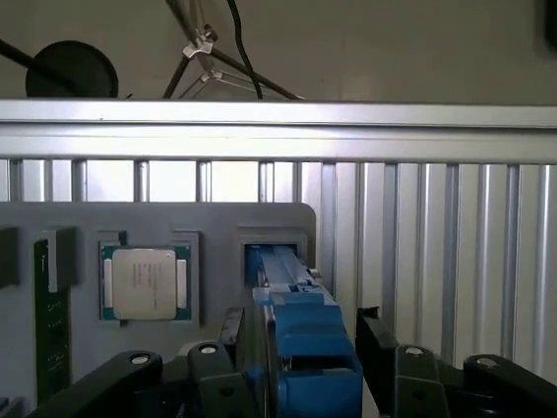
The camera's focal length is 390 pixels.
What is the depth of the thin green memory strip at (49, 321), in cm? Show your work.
Real span ≈ 2.1 cm
Edges: (34, 322), (69, 321)
Apparent span = √((69 − 34)² + (322 − 321)²) = 35 px
Distance from the camera = focal length × real span / apparent span = 390 × 2.1 / 35 = 23.4 cm
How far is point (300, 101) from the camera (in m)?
0.250
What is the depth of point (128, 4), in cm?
103.7
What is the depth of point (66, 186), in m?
0.248
